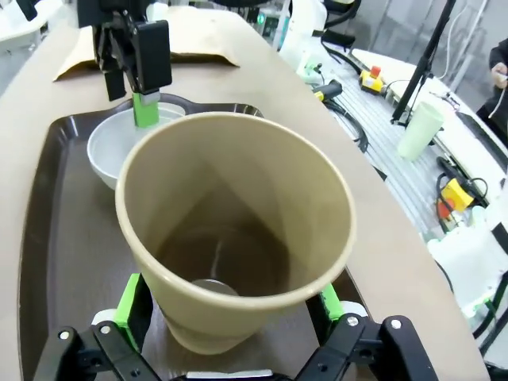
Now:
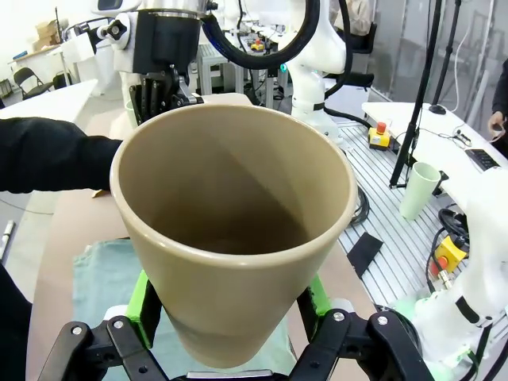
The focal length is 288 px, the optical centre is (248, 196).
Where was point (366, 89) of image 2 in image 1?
[345, 49]
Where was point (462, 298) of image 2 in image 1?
[500, 225]
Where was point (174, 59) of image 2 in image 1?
moved
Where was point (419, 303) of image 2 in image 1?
[432, 243]
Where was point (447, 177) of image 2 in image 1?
[442, 128]
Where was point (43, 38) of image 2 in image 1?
out of view
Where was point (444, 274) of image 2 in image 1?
[456, 215]
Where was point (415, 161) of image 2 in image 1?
[409, 109]
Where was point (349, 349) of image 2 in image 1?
on the gripper
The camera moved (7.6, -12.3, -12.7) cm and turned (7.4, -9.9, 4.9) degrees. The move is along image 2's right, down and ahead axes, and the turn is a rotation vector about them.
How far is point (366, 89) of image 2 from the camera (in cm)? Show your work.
In image 1: (345, 49)
Lens distortion: too large to triangulate
Depth by eye ≈ 227.2 cm
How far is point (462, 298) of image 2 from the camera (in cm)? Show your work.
In image 1: (500, 225)
Lens distortion: too large to triangulate
Depth by eye ≈ 36.0 cm
